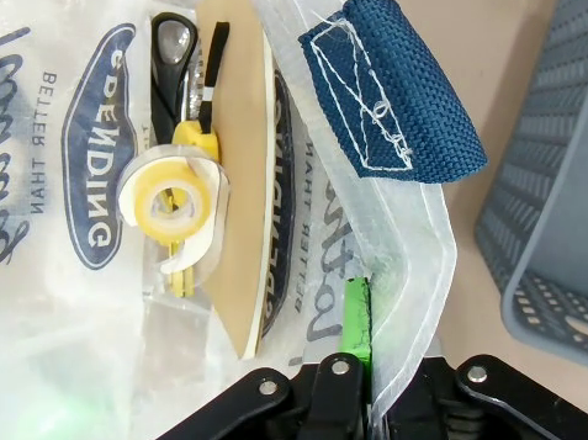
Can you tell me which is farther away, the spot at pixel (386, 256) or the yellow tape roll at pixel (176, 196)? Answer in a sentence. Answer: The farther one is the yellow tape roll at pixel (176, 196).
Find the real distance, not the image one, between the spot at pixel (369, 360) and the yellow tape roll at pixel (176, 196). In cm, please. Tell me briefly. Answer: Around 13.2 centimeters.
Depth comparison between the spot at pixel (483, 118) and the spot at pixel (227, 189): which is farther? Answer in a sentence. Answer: The spot at pixel (483, 118) is further away.
